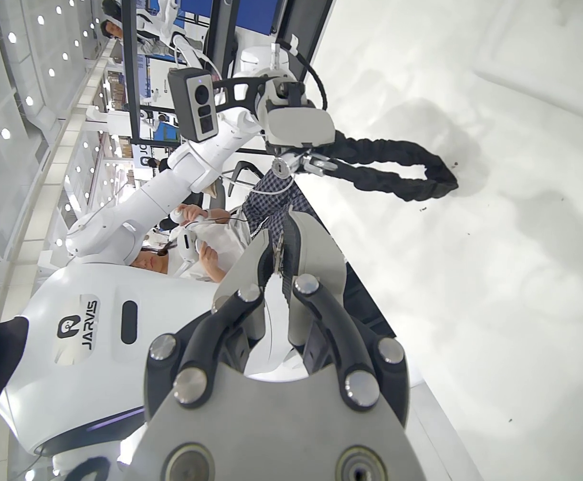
Between the point at 256,12 and the point at 125,427, the one more in the foreground is the point at 125,427.
Measured from the camera, the farther of the point at 257,19 and the point at 346,67 is the point at 257,19.
The photo places the point at 106,384 at a depth of 29.0 centimetres.
